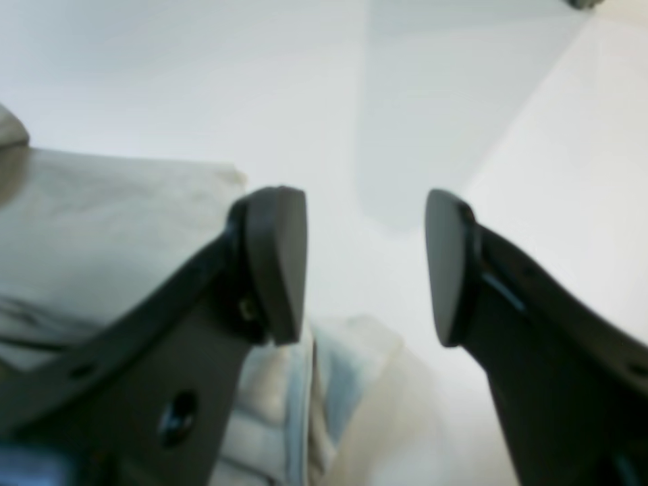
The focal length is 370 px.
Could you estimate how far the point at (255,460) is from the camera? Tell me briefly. It's about 19.0 cm away.
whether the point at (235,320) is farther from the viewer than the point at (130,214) no
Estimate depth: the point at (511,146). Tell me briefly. Looks like 25.7 cm.
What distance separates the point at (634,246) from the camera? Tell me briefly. Somewhere near 23.7 cm.
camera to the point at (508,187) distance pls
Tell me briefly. That's 24.7 cm.
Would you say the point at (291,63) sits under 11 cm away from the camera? no
